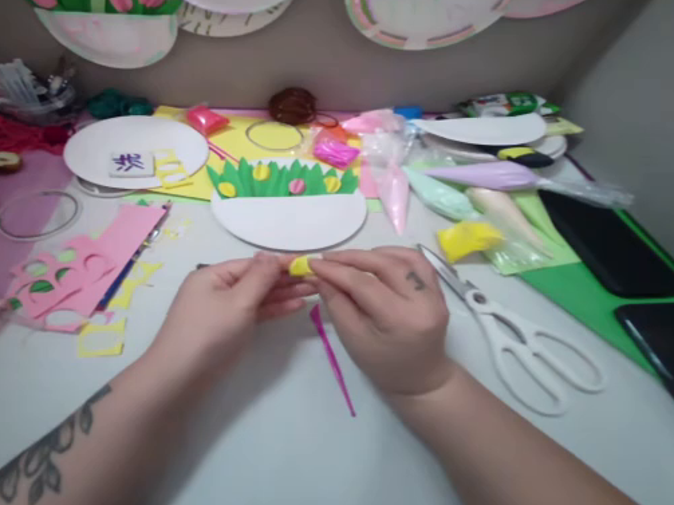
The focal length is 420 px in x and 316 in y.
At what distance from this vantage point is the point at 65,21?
0.381 m

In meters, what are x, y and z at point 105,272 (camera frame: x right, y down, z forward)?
(-0.211, 0.027, 0.374)

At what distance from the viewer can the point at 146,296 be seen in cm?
38.2

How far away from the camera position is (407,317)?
0.900 feet

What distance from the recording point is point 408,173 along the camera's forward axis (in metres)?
0.516

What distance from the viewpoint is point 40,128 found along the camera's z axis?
1.495 feet

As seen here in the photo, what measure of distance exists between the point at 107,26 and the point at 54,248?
0.337 metres

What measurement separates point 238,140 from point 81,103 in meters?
0.232

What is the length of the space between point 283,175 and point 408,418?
32.0 cm

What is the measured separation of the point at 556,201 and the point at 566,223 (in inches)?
1.33

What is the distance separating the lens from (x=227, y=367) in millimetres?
296

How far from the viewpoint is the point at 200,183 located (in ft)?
1.501

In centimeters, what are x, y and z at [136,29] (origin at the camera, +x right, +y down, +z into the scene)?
(-22.2, -33.0, 38.6)

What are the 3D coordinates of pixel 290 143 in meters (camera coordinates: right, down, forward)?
(-0.060, -0.190, 0.533)

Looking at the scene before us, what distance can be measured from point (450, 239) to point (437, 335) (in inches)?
8.02

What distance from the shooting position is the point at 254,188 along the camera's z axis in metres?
0.466

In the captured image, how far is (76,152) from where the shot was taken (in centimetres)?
43.9

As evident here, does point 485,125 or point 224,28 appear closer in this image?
point 224,28

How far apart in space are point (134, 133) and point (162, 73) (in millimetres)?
123
